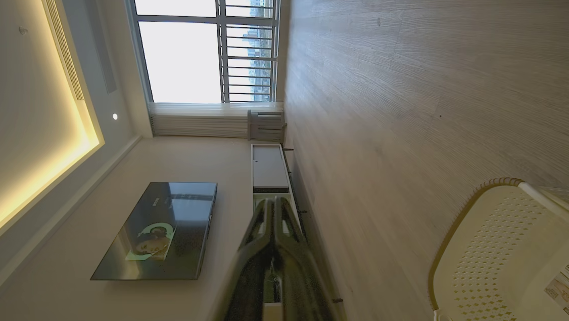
Of the surface at [454, 179] and the surface at [77, 133], the more distant from the viewpoint is the surface at [77, 133].
Measured from the camera, the surface at [135, 12] is 352 centimetres away.
The camera sees the surface at [483, 297] at a depth of 44 centimetres.
